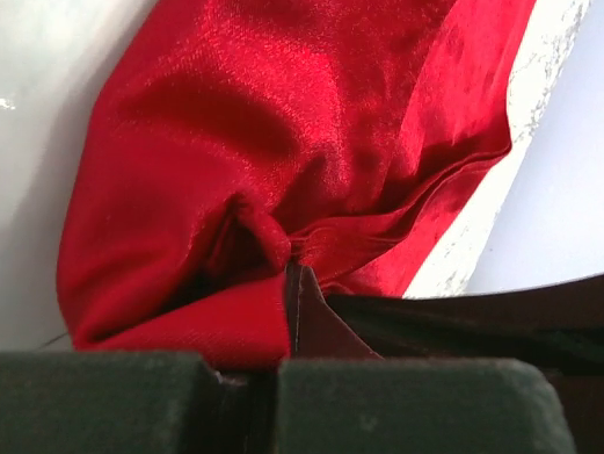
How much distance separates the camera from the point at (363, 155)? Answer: about 0.151 m
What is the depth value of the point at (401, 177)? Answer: about 0.191 m
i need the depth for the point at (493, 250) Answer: about 0.609 m
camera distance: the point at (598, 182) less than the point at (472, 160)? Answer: no
